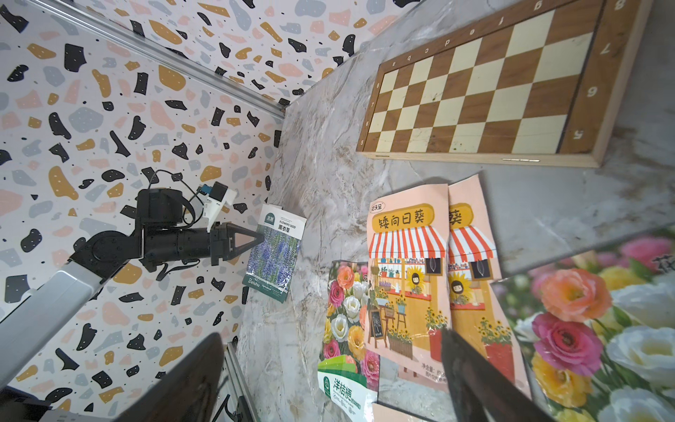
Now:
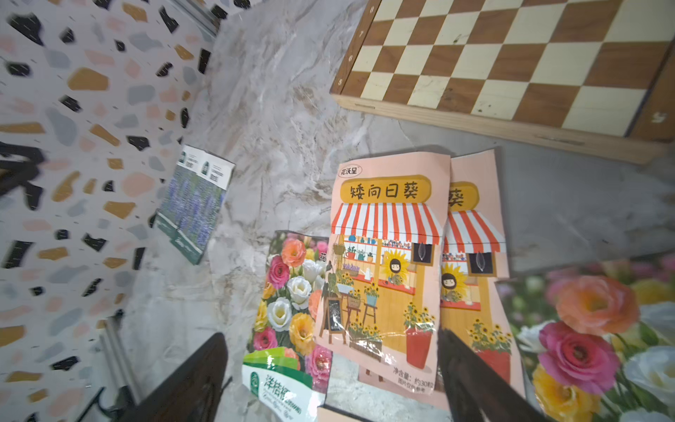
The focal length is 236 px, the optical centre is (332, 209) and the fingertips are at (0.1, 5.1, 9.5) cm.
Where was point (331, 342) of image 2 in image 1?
[376, 347]
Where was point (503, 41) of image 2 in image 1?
[465, 94]
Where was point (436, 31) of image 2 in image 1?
[421, 94]
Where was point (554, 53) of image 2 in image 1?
[500, 97]
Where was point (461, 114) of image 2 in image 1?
[443, 153]
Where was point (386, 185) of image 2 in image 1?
[402, 215]
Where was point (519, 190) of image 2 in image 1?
[502, 204]
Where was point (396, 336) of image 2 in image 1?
[422, 337]
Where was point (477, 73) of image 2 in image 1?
[450, 121]
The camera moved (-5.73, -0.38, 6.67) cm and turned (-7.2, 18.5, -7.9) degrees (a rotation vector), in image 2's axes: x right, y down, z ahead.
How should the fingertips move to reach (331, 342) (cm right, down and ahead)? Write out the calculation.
In image 1: (376, 347)
Lens distortion: small
With the camera's turn undone = (376, 347) rotated by (7.2, -18.5, 7.9) degrees = (283, 309)
Shift in x = 283 - 331 = -48 px
Pixels from centre = 283 - 332 = -49 px
Depth = (focal length · move right - pixels from centre · move ahead) / shift = (236 · (-5.73) - (-49) · 6.67) / (-48) = (-1352.28 - (-326.83)) / (-48) = -1025.45 / (-48) = 21.4 cm
Right of the camera ≈ -0.1 cm
Down from the camera ≈ 11.2 cm
From the fingertips = (right, down, depth) - fingertips = (-0.1, 11.2, 21.4) - (0.1, 5.1, 9.5) = (-0.2, 6.1, 11.9) cm
Between the fingers? no
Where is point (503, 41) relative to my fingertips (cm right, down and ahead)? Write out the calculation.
In image 1: (465, 94)
Lens distortion: small
With the camera's turn undone = (465, 94) rotated by (7.2, -18.5, 7.9) degrees = (397, 86)
Shift in x = 397 - 503 = -106 px
Pixels from centre = 397 - 332 = 65 px
Depth = (focal length · move right - pixels from centre · move ahead) / shift = (236 · (-5.73) - 65 · 6.67) / (-106) = (-1352.28 - 433.55) / (-106) = -1785.83 / (-106) = 16.8 cm
Right of the camera ≈ 12.2 cm
Down from the camera ≈ -11.1 cm
From the fingertips = (right, down, depth) - fingertips = (12.2, -11.1, 16.8) - (0.1, 5.1, 9.5) = (12.1, -16.2, 7.3) cm
Between the fingers? no
